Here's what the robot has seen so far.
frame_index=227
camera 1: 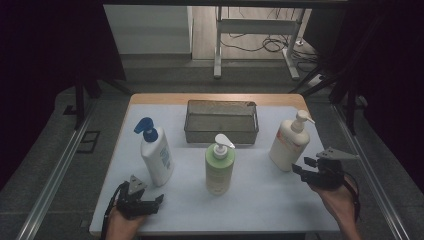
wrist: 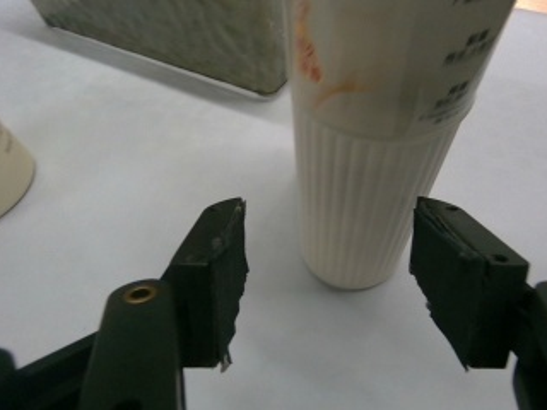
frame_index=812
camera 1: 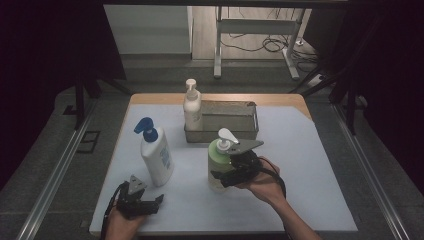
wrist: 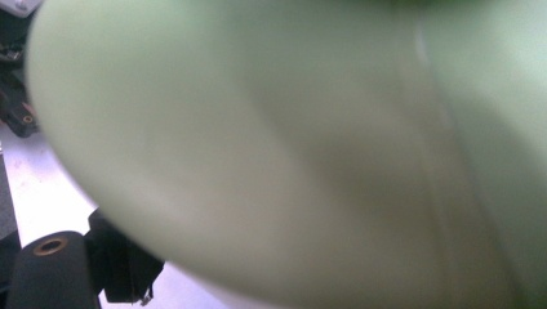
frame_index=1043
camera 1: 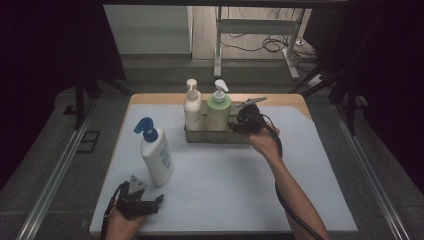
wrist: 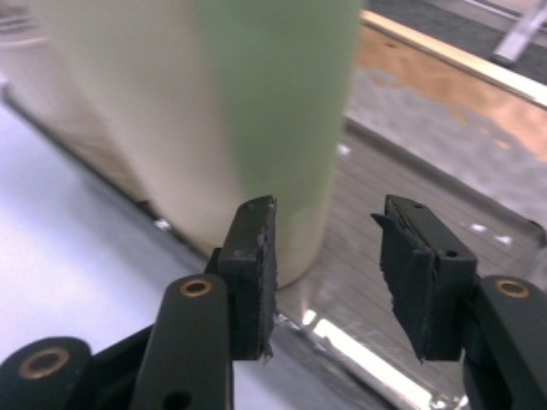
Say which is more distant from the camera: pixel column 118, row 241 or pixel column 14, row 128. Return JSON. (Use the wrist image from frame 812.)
{"result": "pixel column 14, row 128"}
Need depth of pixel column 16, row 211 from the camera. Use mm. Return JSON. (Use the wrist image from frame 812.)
{"result_mm": 224}
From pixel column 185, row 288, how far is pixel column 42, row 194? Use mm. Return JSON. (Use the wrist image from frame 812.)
{"result_mm": 149}
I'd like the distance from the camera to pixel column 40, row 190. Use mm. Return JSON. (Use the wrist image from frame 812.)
{"result_mm": 233}
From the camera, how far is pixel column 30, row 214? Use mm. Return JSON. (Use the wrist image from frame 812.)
{"result_mm": 222}
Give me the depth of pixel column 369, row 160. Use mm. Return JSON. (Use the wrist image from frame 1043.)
{"result_mm": 241}
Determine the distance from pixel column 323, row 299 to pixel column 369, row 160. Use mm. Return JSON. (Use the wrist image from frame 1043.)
{"result_mm": 98}
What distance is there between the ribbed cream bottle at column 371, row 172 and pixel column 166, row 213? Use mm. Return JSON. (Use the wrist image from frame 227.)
{"result_mm": 151}
